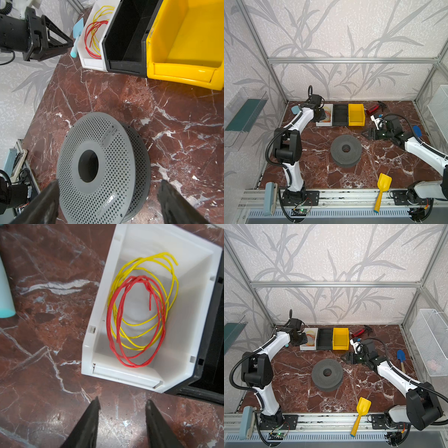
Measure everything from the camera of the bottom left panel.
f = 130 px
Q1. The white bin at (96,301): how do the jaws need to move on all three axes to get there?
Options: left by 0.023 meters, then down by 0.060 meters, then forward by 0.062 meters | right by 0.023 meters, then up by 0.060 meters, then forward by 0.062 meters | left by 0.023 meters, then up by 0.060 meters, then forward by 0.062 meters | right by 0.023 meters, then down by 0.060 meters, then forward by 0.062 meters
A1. left by 0.023 meters, then up by 0.060 meters, then forward by 0.062 meters

